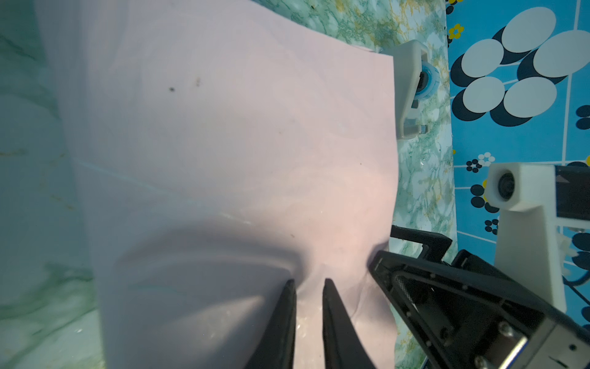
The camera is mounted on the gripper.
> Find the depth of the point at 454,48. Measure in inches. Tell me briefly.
Around 20.6 inches.
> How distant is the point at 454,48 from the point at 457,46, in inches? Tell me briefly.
Estimated: 0.3 inches.
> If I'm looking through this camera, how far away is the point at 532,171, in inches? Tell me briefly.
Depth: 5.1 inches.
